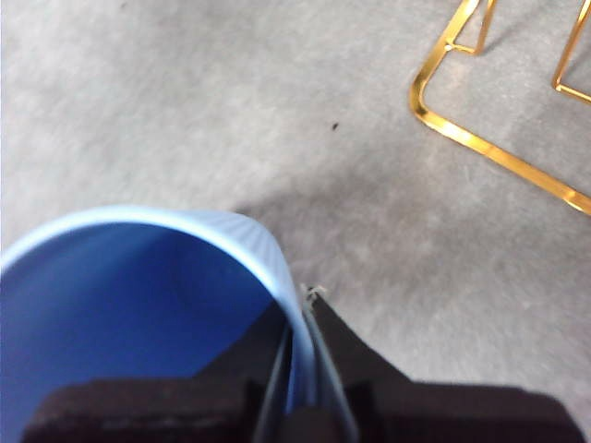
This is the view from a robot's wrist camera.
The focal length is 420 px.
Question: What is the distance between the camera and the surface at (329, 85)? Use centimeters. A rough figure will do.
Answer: approximately 20 centimeters

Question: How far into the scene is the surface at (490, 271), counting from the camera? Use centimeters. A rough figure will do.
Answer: approximately 18 centimeters

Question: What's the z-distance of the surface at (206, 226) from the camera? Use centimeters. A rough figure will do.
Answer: approximately 10 centimeters

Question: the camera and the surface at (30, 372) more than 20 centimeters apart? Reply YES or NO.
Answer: NO

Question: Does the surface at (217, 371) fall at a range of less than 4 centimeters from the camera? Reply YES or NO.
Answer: NO

